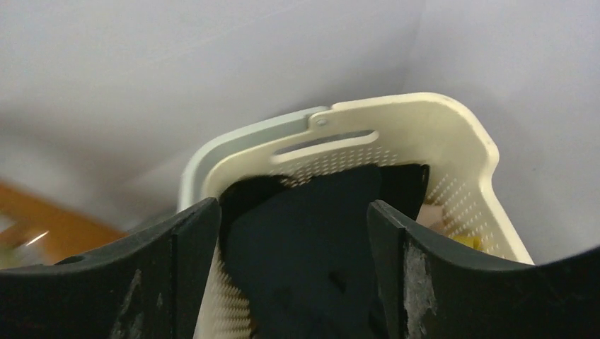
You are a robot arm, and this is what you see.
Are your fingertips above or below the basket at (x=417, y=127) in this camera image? below
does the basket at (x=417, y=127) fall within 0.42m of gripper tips yes
